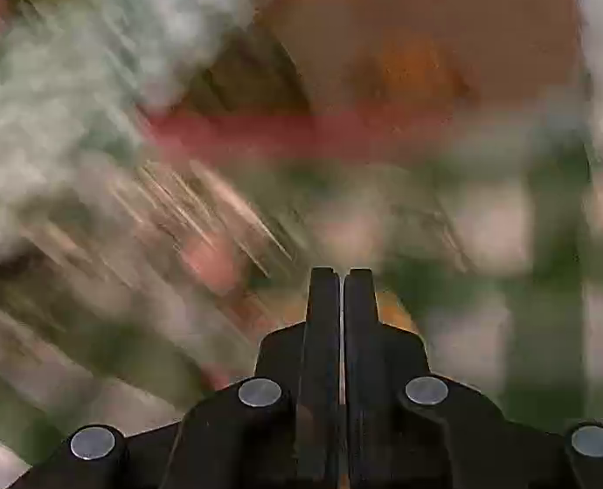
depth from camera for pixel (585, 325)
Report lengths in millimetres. 152 millimetres
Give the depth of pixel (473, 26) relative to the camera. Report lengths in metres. 0.288 metres
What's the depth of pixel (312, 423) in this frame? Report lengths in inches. 3.1 inches
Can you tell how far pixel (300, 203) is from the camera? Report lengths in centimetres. 23.2 centimetres
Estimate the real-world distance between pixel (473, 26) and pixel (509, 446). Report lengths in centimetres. 28.1 centimetres
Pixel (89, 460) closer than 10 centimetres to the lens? yes
